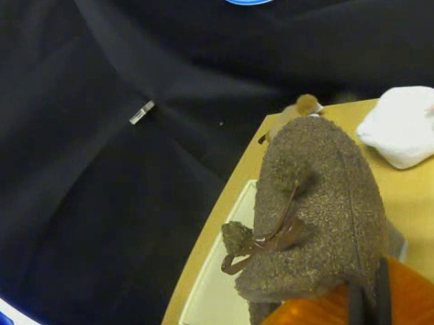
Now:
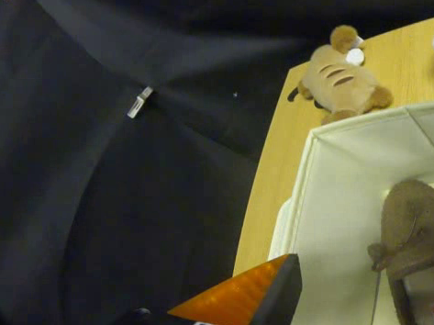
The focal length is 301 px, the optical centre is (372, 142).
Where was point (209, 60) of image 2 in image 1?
[205, 92]
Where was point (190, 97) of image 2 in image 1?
[184, 118]
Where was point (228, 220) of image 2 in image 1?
[190, 227]
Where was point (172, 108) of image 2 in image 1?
[167, 124]
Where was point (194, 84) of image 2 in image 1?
[189, 108]
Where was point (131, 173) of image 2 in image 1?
[121, 170]
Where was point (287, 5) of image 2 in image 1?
[273, 64]
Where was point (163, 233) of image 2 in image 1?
[135, 225]
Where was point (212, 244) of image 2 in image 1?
[173, 244]
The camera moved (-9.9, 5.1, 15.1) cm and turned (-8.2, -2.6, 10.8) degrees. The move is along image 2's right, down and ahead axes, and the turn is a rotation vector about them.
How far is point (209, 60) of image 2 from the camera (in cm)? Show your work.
Same point in image 1: (205, 92)
Lens distortion: too large to triangulate
Depth by eye ≈ 73.0 cm
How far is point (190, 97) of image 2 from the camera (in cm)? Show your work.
Same point in image 1: (184, 118)
Lens distortion: too large to triangulate
Depth by eye ≈ 79.8 cm
